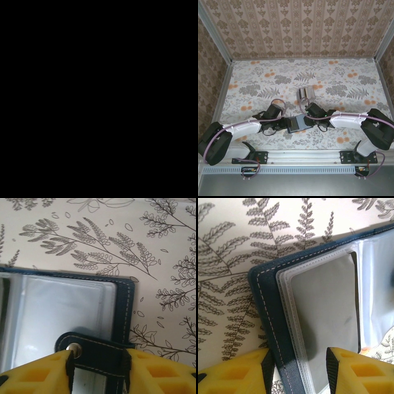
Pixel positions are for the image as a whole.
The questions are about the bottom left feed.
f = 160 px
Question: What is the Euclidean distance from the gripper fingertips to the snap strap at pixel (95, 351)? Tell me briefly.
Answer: The distance separating the snap strap at pixel (95, 351) from the fingertips is 4 millimeters.

